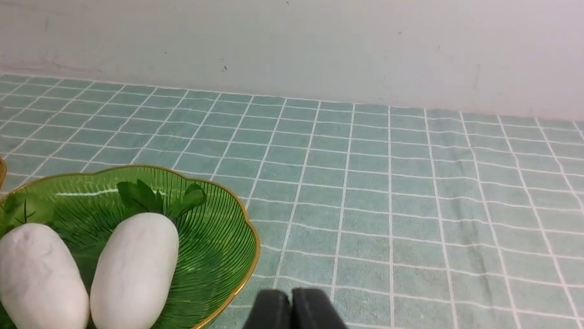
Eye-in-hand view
what is distance of point (x=371, y=19) to the camera
Report lengths in m. Reply in plain English. Around 0.765 m.
What distance is point (x=384, y=322) from the camera at? Report lengths in m. Reply in plain English. Close to 0.448 m.
Could you work out the distance between point (x=363, y=42) and point (x=371, y=19)? Report lengths in m. Reply in plain English. Approximately 0.033 m.
Depth estimate for point (x=11, y=223), please. Report lengths in m. Reply in plain English. Somewhere near 0.491 m.
What's the z-distance of point (x=352, y=160) from the camera? Report lengths in m. Reply in plain English. I'd estimate 0.676 m.
How far from the camera would you say point (x=515, y=75) is? Report lengths in m. Reply in plain English. Estimated at 0.773 m.
What is the true 3D distance from point (x=11, y=223) to point (x=352, y=160)? Report lengths in m. Reply in plain English. ~0.366 m
So how far away from us is point (x=363, y=42) in this picture? Report lengths in m. Reply in plain English. Maybe 0.783 m.
